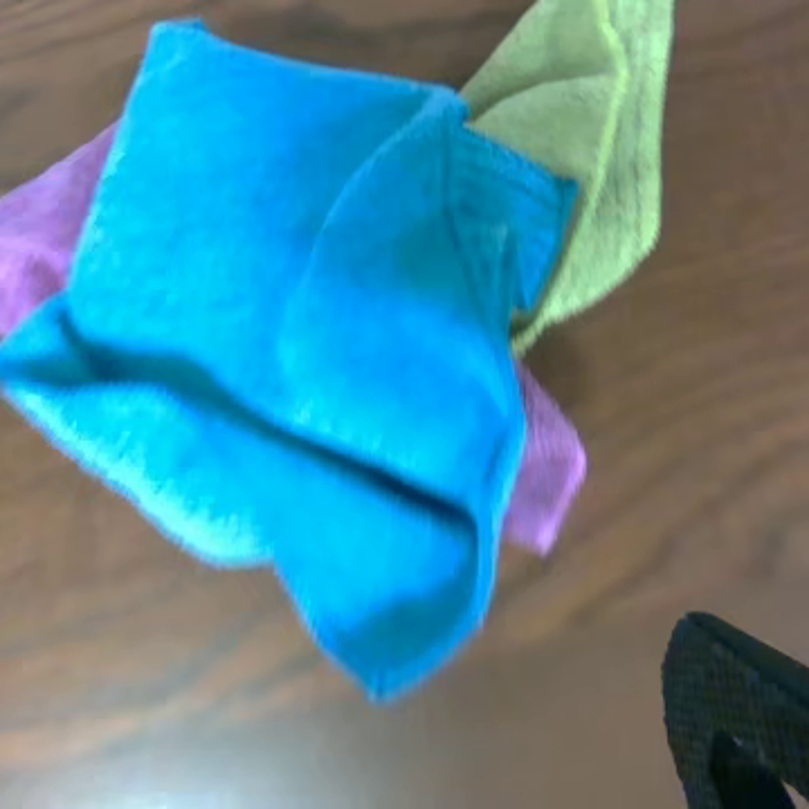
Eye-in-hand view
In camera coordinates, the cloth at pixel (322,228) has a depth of 22.3 centimeters.
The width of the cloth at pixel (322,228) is 16.0 centimeters.
